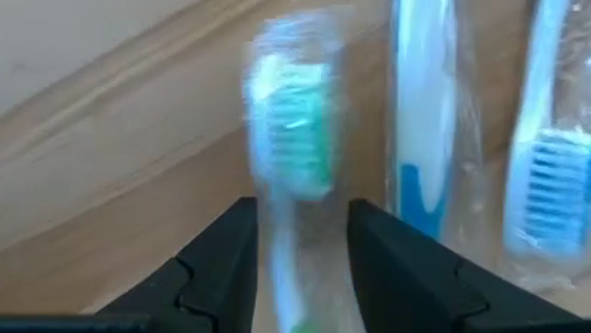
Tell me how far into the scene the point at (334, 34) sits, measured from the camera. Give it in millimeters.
108 millimeters
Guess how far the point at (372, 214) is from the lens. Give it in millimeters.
94 millimeters
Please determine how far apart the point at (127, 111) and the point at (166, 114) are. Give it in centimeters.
1.0 centimeters
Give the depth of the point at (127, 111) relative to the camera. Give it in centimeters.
11.1 centimeters
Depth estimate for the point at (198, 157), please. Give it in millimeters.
115 millimeters
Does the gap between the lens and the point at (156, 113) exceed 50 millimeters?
Yes
